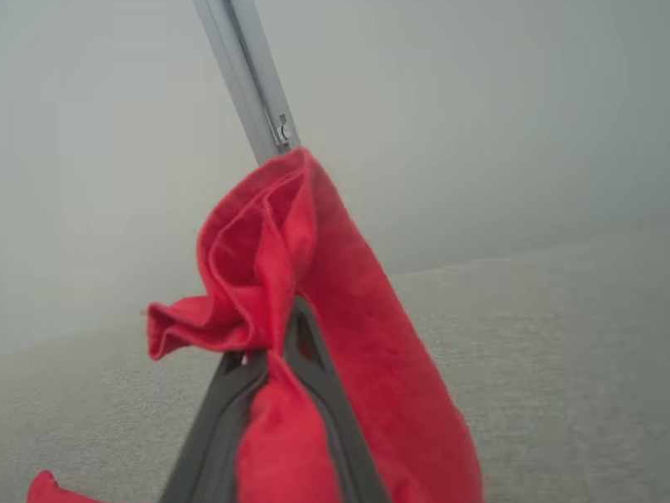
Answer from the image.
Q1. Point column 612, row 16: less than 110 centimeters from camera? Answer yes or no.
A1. Yes

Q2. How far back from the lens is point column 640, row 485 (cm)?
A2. 19.6

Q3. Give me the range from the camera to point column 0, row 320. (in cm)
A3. 98.1

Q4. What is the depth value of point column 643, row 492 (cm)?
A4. 19.3

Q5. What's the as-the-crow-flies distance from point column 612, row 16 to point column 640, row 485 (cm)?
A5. 49.6

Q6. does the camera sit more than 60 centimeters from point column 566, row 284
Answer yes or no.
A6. No

